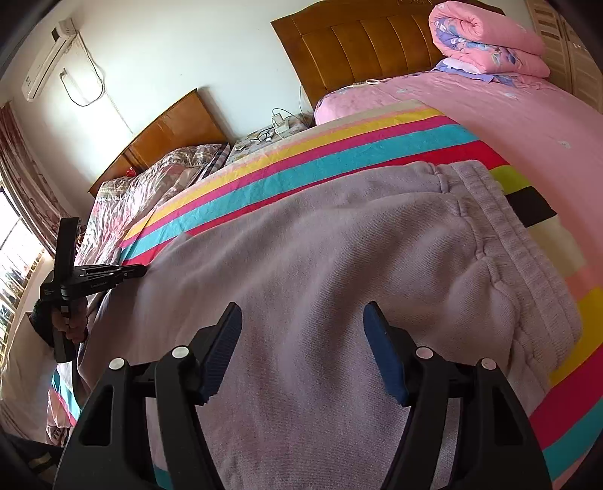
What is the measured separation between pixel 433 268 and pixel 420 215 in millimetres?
40

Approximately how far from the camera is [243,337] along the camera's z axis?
0.164m

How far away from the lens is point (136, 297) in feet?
0.867

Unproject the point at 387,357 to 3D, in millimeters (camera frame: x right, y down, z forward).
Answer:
(33, 42, 79)

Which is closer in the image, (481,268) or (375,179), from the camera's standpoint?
(481,268)

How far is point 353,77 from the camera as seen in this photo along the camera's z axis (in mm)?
1012

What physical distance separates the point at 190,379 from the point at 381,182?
0.621 ft

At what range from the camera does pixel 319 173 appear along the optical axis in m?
0.297

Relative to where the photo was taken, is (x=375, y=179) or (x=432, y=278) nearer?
(x=432, y=278)

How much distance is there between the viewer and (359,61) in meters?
0.940

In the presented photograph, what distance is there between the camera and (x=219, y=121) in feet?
4.377

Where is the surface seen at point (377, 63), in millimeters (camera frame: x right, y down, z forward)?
(411, -1035, 933)

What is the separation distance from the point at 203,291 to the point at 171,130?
159.5cm

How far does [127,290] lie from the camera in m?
0.278

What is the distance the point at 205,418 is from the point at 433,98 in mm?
973

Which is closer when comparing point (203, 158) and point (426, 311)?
point (426, 311)

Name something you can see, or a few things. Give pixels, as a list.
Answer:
- window (14, 256)

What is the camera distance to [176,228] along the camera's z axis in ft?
1.244
